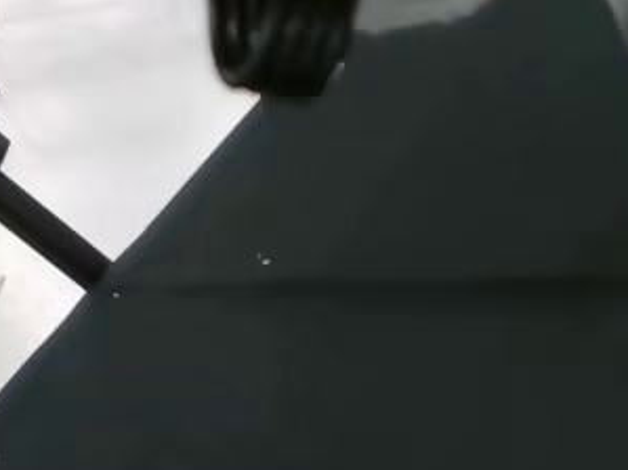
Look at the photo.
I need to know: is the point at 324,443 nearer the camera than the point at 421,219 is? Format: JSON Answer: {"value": true}
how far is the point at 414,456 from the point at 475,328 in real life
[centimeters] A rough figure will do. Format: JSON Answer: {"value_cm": 7}
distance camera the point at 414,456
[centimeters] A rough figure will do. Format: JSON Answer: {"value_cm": 42}
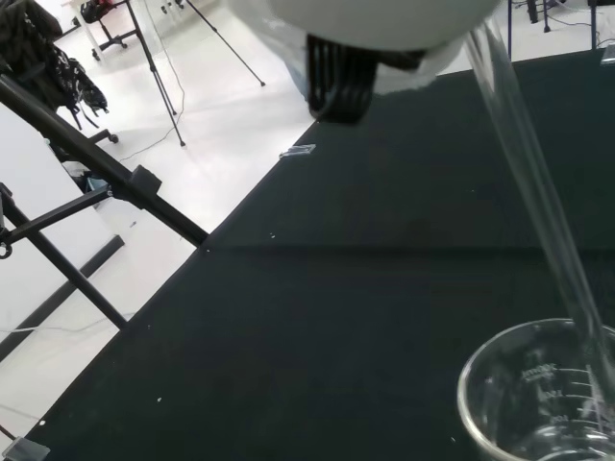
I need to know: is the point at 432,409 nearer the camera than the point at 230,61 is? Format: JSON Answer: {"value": true}
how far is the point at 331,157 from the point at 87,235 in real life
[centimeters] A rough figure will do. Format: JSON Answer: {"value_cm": 191}
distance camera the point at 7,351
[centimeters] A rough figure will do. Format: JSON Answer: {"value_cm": 210}
